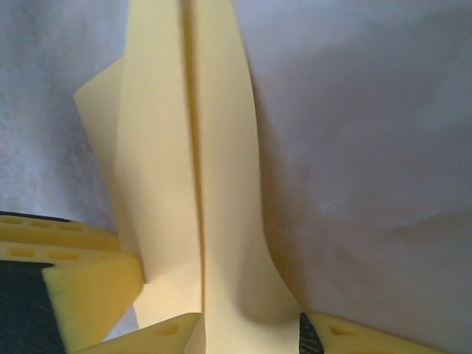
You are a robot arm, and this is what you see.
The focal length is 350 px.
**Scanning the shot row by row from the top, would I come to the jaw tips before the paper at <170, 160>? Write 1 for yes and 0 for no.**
0

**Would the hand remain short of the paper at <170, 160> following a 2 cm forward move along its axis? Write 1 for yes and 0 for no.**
1

